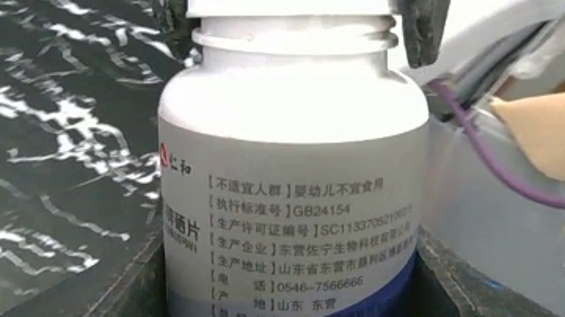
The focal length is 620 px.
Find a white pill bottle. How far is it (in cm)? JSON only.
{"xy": [295, 137], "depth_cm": 9.4}
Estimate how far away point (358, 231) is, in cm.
10.2
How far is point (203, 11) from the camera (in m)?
0.102
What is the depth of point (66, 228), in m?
0.483
